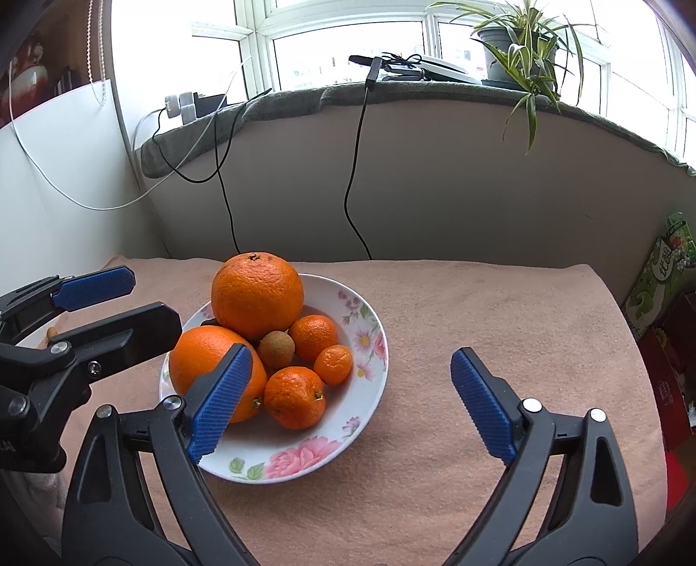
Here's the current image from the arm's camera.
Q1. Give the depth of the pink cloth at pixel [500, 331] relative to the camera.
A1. 204 mm

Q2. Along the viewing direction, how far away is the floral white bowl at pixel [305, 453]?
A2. 127 mm

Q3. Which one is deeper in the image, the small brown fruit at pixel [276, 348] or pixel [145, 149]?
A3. pixel [145, 149]

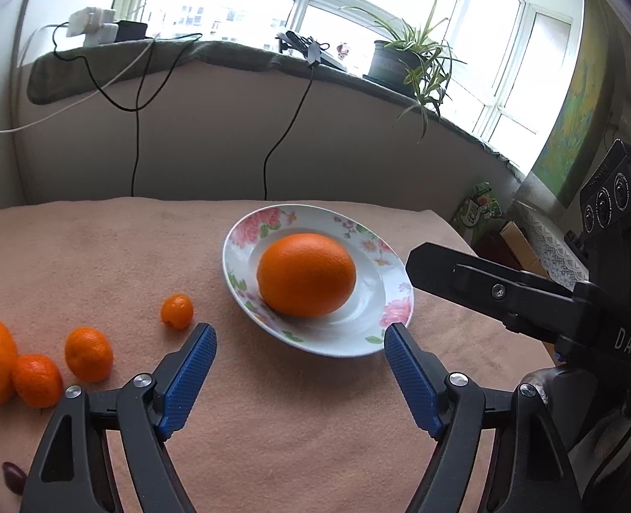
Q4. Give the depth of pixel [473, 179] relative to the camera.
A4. 741 mm

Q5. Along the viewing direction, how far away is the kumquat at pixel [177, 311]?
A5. 169 mm

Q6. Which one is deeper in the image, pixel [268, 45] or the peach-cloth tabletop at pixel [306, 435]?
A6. pixel [268, 45]

